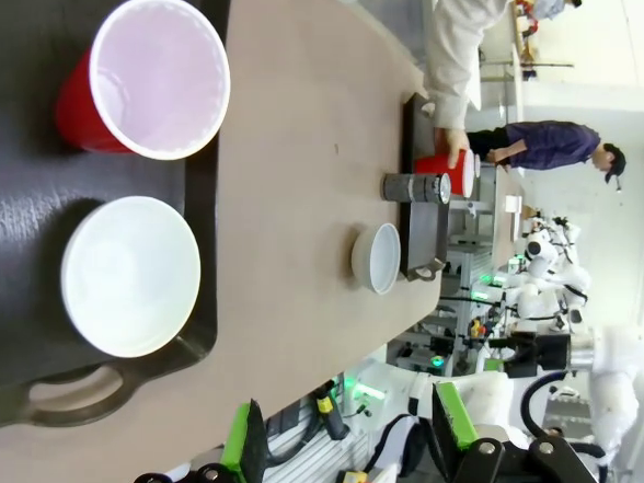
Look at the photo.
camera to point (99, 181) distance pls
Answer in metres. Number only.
0.273
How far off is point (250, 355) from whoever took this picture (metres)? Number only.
0.439
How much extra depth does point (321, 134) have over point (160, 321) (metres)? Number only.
0.241
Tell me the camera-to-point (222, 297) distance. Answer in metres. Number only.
0.400
